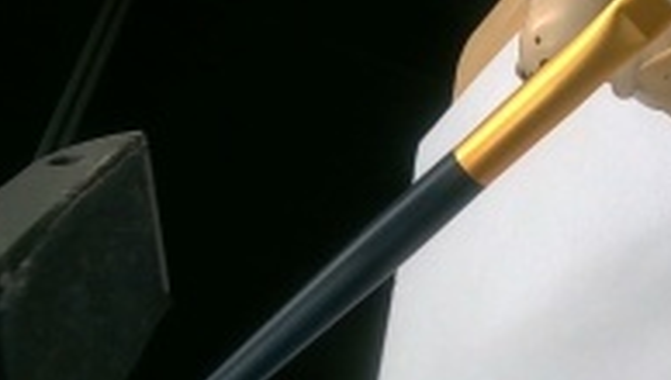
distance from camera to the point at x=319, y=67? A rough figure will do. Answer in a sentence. Judging by eye, the point at x=319, y=67 is 1.5 metres from the camera.
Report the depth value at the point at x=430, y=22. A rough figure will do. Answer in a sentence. The point at x=430, y=22 appears at a camera distance of 1.5 metres.
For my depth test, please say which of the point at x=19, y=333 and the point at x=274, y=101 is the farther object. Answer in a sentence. Of the two, the point at x=19, y=333 and the point at x=274, y=101, the farther is the point at x=274, y=101.
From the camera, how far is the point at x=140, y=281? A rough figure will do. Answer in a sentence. The point at x=140, y=281 has a depth from the camera of 0.1 metres.
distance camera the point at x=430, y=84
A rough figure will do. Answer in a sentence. The distance from the camera to the point at x=430, y=84 is 1.5 metres.
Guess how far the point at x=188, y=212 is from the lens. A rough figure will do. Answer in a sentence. The distance between the lens and the point at x=188, y=212 is 1.3 metres.
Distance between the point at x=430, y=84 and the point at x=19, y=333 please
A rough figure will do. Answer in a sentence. A straight line from the point at x=430, y=84 to the point at x=19, y=333 would be 1.5 metres long.
